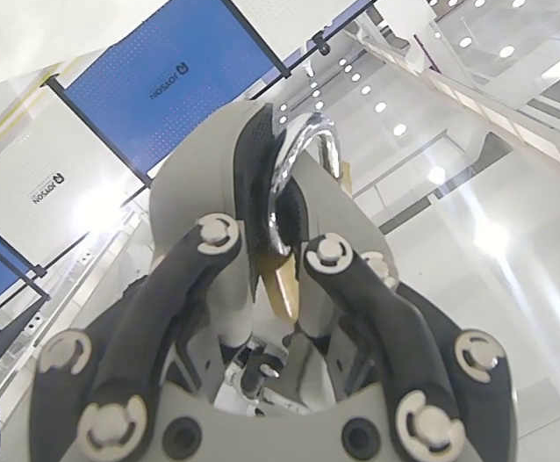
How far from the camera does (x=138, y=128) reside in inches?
136.95

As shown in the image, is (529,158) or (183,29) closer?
(183,29)

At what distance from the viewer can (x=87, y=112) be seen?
3448 millimetres

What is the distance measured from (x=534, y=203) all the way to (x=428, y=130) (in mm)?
2516

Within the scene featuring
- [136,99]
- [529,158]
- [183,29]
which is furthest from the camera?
[529,158]

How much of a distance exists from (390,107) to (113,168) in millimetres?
7090

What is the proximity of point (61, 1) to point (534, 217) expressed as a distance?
900.8 cm

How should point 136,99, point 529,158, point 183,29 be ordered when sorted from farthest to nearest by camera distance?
1. point 529,158
2. point 136,99
3. point 183,29

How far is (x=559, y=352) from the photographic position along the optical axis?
7257 millimetres

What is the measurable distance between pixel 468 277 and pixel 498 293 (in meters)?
0.573

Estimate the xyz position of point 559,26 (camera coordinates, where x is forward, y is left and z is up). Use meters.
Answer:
(7.114, -5.239, 3.726)

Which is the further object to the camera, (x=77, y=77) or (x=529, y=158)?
(x=529, y=158)

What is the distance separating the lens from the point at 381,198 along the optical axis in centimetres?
924.6

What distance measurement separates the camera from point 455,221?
856.1 cm

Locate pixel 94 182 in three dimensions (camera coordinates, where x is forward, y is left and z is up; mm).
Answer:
(3889, 1737, 446)

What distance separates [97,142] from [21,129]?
2.374 feet

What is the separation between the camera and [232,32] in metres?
3.025

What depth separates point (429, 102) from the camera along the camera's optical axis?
893.4 cm

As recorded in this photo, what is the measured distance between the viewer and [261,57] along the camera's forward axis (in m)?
3.125

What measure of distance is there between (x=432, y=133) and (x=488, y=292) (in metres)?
3.403

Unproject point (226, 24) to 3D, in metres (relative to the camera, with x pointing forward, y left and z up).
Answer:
(2.988, 0.415, 1.565)

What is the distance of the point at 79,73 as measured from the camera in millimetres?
3262
